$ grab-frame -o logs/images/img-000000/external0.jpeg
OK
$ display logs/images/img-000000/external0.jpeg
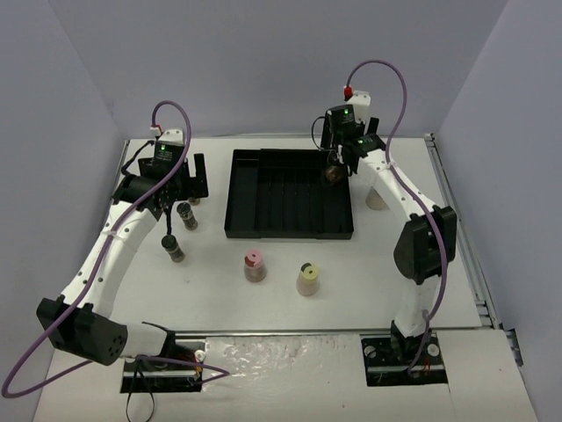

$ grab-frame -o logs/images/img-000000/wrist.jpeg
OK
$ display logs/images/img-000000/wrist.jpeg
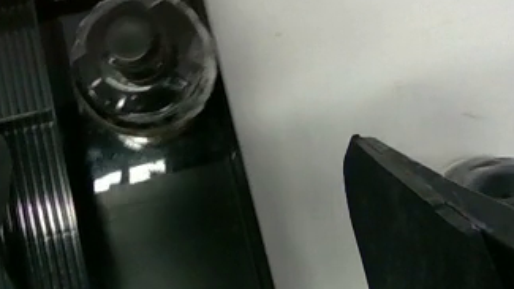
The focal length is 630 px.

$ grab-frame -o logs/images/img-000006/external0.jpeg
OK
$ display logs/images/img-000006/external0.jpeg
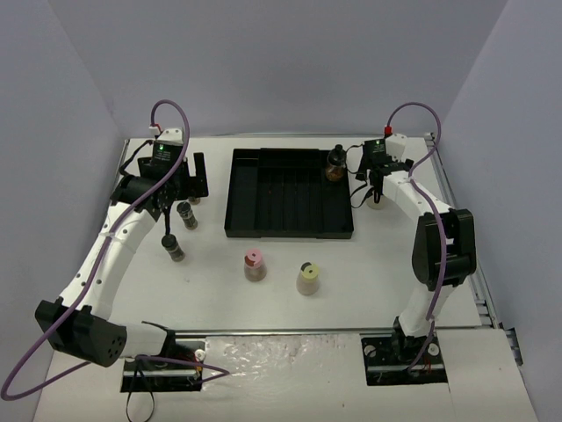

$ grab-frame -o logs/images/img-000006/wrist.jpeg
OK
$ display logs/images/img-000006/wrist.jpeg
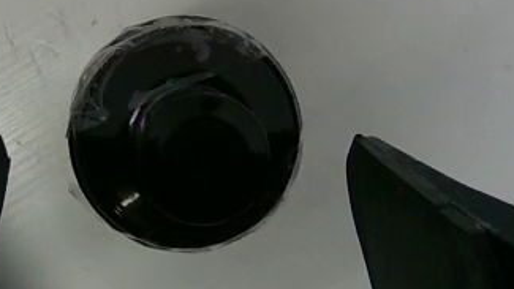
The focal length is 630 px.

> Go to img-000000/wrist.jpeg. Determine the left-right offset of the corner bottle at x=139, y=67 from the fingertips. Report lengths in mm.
left by 13
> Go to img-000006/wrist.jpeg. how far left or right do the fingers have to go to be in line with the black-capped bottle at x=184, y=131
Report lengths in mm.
right by 2
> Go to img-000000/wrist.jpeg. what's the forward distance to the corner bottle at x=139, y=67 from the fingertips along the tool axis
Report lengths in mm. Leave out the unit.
68
